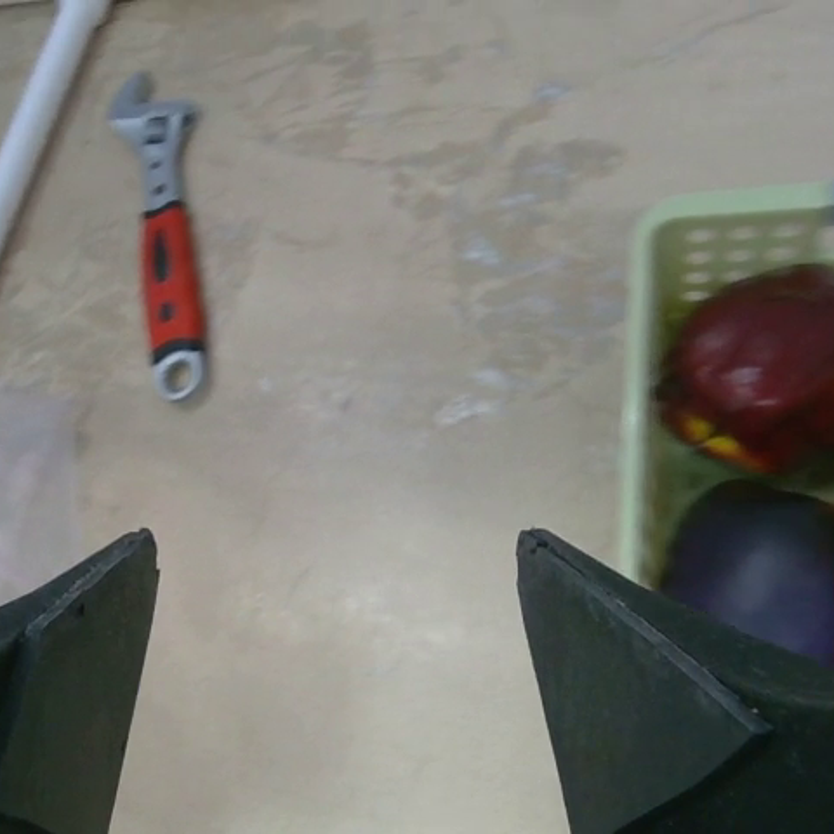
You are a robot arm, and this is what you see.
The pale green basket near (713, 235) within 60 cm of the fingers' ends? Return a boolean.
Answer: True
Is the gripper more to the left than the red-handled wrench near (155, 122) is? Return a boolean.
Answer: False
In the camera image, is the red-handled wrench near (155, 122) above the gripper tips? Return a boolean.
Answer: True
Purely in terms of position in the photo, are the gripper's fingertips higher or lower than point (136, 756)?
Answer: Higher
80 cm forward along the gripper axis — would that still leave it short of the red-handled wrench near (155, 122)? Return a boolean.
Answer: False
